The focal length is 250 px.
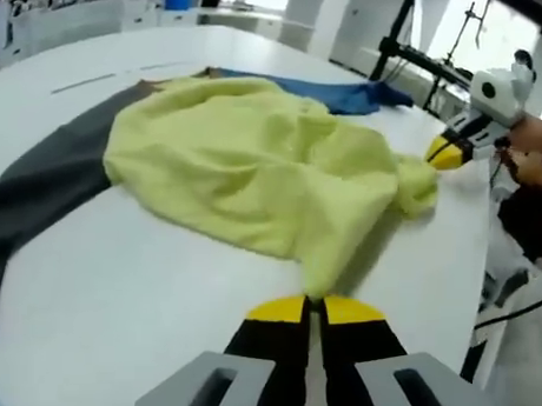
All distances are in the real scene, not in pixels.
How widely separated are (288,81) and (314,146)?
24.0 cm

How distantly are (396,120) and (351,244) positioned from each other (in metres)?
0.37

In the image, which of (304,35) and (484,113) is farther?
(304,35)

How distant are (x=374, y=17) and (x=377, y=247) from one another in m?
4.96

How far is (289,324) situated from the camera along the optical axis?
3.37 inches

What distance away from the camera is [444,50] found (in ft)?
9.29

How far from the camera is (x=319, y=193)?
14.9 centimetres

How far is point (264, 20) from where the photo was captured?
7.786 feet

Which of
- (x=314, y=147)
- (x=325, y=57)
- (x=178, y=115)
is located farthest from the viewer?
(x=325, y=57)

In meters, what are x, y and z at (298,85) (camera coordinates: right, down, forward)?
(0.043, -0.202, 0.395)

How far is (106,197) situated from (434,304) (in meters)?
0.24

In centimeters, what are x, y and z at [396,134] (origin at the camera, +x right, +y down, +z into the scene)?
(19.3, -10.7, 34.5)

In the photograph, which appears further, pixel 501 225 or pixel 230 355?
pixel 501 225

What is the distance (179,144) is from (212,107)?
95 millimetres

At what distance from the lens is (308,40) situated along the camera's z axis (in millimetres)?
3344

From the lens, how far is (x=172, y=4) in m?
1.79

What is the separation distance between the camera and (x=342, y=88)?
447mm

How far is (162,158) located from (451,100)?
2019 mm

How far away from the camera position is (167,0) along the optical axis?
1.78m

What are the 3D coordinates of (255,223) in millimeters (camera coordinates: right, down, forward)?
(-10, 13, 162)

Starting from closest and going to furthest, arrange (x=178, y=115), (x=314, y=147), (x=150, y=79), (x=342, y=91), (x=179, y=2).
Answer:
(x=314, y=147) < (x=178, y=115) < (x=150, y=79) < (x=342, y=91) < (x=179, y=2)

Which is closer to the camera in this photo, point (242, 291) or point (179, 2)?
point (242, 291)

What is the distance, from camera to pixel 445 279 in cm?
15.5
